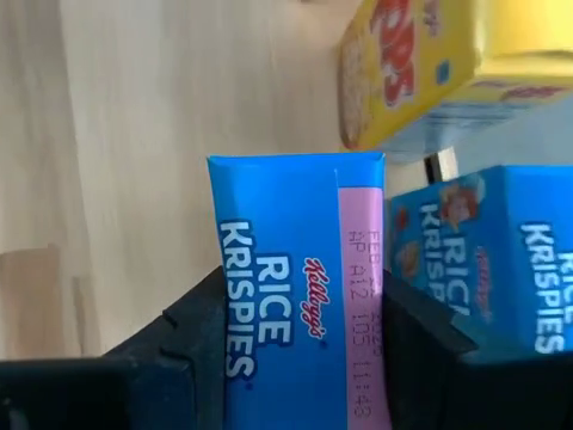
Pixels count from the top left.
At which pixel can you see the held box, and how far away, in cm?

(293, 298), 8.5 centimetres

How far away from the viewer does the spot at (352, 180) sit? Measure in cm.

8.8 centimetres

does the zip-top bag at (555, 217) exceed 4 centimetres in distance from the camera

not in frame

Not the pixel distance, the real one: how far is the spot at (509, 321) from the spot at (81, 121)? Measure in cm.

21.5 centimetres

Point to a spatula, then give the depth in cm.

no spatula in view

